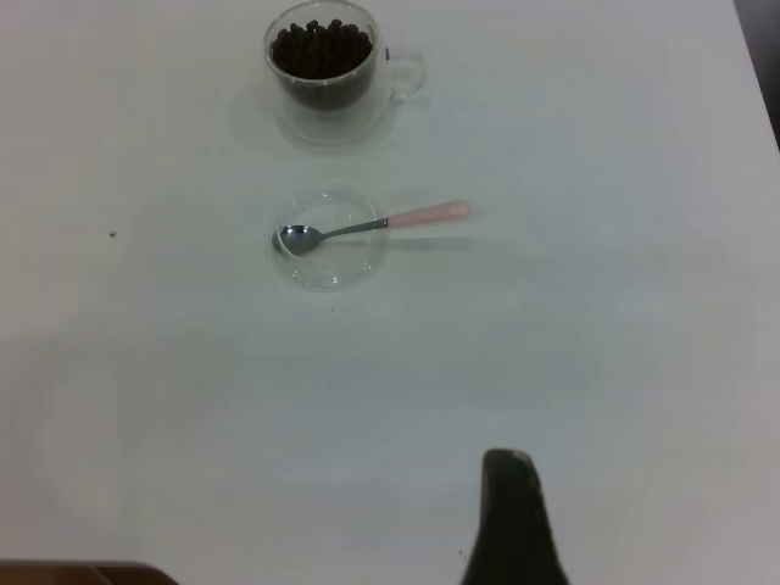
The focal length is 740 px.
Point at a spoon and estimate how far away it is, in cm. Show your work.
Location: (299, 238)
Edges: (272, 243), (467, 215)
Size in the image = sqrt((467 - 272)**2 + (243 - 215)**2) = 197 px
Real size ~ 14.7 cm
Depth = focal length * real size / size in the image = 740 * 14.7 / 197 = 55.2 cm
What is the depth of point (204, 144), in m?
0.60
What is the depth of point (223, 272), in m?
0.55
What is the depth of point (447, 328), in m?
0.51
